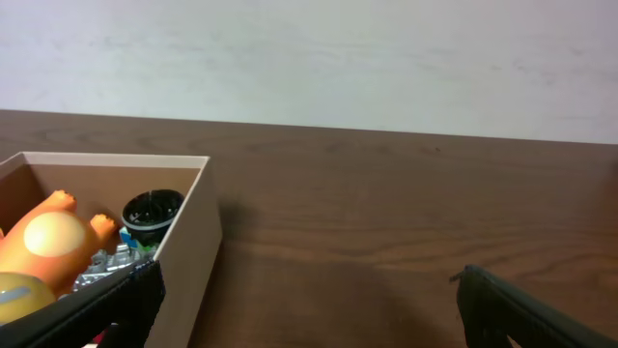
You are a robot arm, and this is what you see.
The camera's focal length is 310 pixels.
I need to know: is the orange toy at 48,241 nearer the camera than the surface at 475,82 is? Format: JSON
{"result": true}
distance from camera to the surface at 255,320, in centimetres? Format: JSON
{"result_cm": 27}
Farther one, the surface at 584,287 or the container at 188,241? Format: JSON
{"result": "surface at 584,287"}
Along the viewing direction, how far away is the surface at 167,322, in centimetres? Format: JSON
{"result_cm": 20}
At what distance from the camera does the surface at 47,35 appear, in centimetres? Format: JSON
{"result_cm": 57}
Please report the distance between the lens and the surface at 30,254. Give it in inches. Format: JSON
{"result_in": 9}
